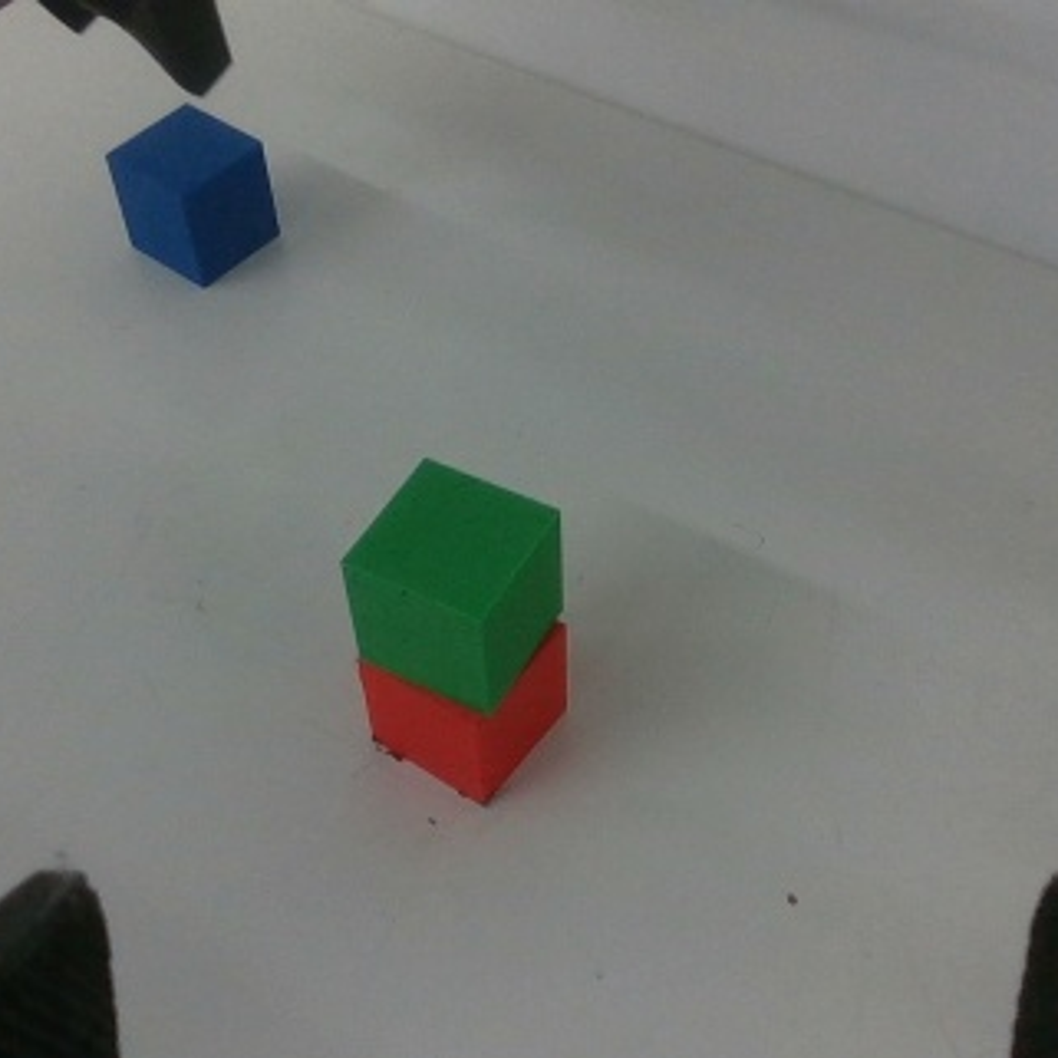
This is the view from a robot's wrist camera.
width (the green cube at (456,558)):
2.8 inches
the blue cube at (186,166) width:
2.8 inches
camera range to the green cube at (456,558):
17.7 inches
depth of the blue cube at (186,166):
25.6 inches
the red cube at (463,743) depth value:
19.4 inches
